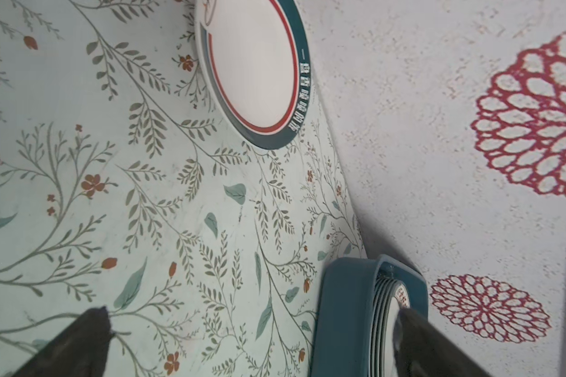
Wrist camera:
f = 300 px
From where the fingers are now, what move reaches the plate near (250,34)? Give all three directions.
a. 0.3 cm right / 5.1 cm down / 25.5 cm forward b. 0.3 cm right / 5.1 cm up / 25.5 cm forward
b
